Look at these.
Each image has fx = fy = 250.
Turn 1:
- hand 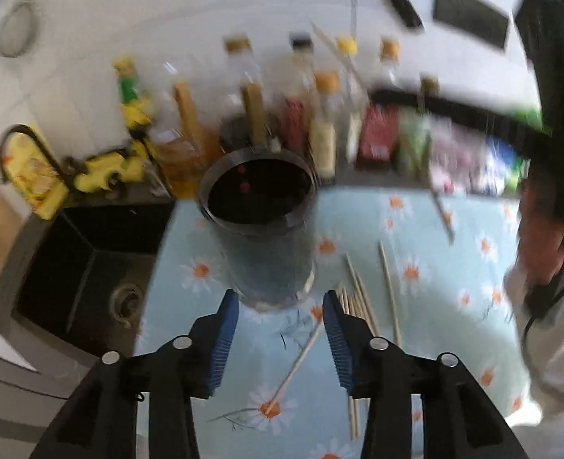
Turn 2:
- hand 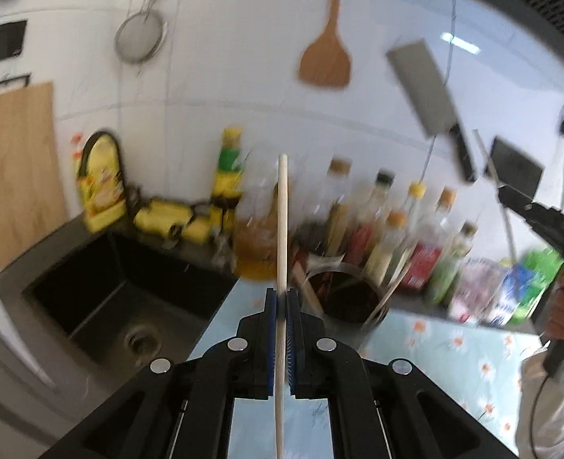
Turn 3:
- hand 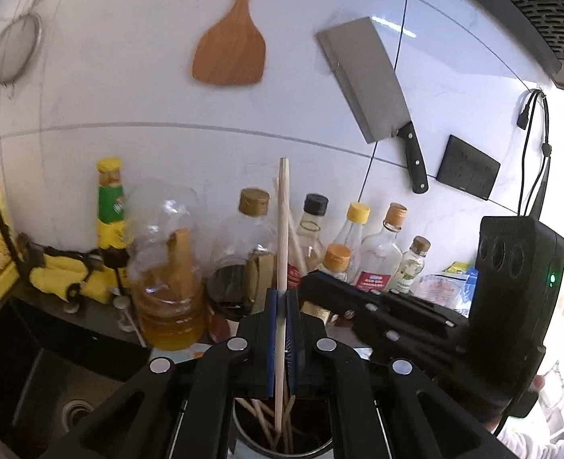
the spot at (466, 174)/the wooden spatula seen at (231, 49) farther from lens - the spot at (466, 174)
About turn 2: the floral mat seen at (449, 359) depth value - 14 inches
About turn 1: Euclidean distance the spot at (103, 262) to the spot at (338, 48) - 30 inches
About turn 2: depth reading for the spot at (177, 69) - 18 inches
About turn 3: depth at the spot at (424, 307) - 6 inches
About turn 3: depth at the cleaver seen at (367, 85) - 11 inches
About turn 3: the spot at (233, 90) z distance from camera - 12 inches
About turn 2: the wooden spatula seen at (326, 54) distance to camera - 15 inches
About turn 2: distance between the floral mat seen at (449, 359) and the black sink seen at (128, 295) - 33 inches
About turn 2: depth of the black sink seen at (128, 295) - 24 inches
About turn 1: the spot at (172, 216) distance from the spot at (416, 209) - 17 inches
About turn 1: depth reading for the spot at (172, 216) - 16 inches
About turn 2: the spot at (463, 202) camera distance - 17 inches
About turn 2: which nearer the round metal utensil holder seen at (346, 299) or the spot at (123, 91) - the round metal utensil holder seen at (346, 299)
